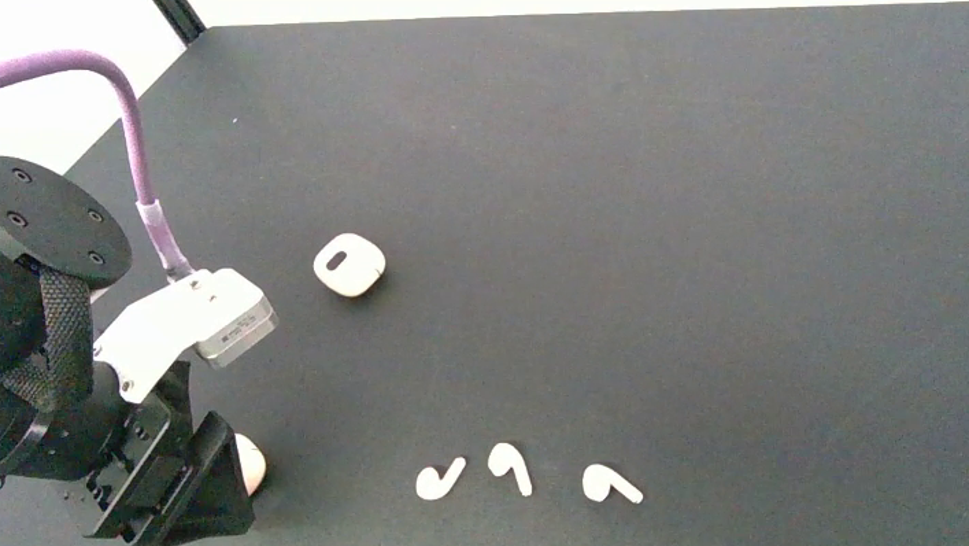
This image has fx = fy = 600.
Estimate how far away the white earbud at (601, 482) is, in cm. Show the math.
Actual size ≈ 2.5 cm
Opposite edges: (582, 482), (629, 484)
Size in the image = √((629 - 582)² + (484 - 482)²) = 47 px
Distance from the camera = focal length × actual size / size in the image = 600 × 2.5 / 47 = 31.9 cm
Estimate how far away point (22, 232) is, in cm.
19.1
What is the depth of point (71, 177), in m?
0.651
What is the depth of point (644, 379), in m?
0.351
